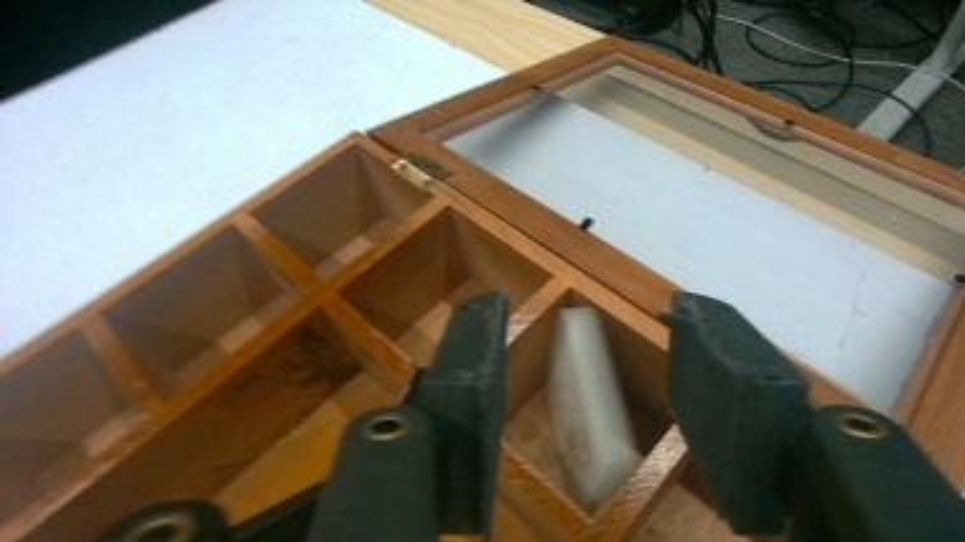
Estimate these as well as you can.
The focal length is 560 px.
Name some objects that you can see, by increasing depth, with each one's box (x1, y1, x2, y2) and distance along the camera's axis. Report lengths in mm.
white eraser: [547, 308, 639, 509]; 163 mm
white paper sheet: [0, 0, 499, 359]; 330 mm
black cable: [743, 10, 856, 112]; 1416 mm

